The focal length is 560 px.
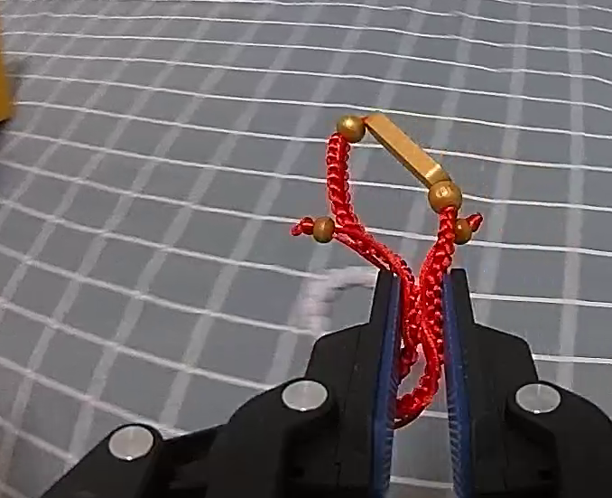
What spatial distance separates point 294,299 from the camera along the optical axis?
1.048 ft

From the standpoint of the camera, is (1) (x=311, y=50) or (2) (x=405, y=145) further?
(1) (x=311, y=50)

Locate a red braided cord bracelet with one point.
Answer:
(403, 152)

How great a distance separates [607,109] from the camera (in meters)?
0.375

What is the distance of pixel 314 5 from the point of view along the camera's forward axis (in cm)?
50.1

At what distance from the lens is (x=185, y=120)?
42.7 cm

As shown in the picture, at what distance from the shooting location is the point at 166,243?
0.356 meters

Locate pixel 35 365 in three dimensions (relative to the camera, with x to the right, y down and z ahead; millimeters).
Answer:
(-170, 77, 313)

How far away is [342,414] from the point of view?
7.8 cm

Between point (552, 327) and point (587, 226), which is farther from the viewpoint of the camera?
point (587, 226)

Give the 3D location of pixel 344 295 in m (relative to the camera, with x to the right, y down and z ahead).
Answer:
(0.021, 0.026, 0.316)

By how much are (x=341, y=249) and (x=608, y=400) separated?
17.6 cm

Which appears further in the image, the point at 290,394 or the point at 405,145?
the point at 405,145

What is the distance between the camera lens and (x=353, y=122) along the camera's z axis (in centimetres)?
14.4

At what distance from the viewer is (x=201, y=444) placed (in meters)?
0.078

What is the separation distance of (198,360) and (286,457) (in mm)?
245

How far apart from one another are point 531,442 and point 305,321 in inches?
9.59

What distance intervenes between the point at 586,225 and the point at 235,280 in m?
0.220
